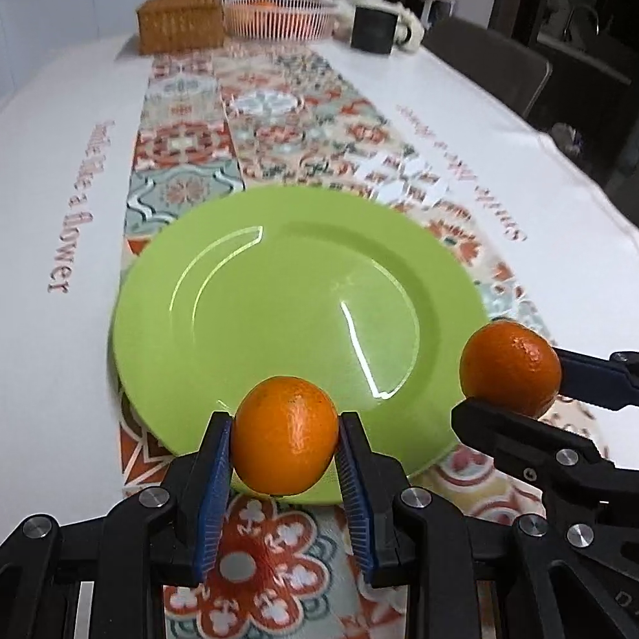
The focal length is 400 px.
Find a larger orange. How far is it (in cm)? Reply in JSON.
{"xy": [286, 421], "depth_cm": 9.8}
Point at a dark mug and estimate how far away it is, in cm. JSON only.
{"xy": [376, 27], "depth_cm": 59.5}
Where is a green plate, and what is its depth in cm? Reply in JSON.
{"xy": [326, 287], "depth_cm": 24.8}
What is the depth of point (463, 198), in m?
0.337
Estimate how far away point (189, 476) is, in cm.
8.6
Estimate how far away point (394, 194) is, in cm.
32.7
